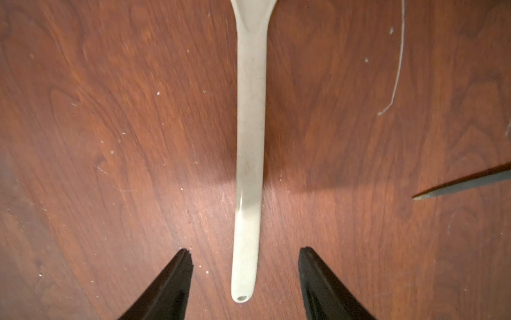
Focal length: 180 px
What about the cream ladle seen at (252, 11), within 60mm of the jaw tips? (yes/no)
no
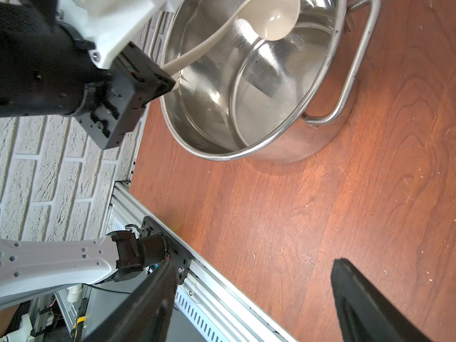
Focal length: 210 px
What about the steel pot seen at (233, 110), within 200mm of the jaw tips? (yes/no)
no
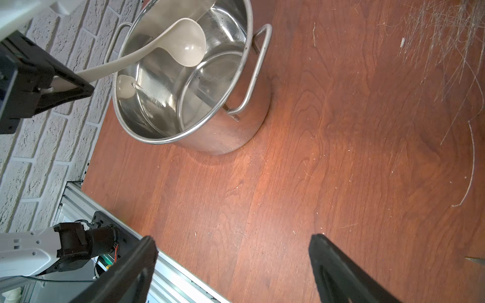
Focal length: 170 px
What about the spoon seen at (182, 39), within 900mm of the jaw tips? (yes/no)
yes
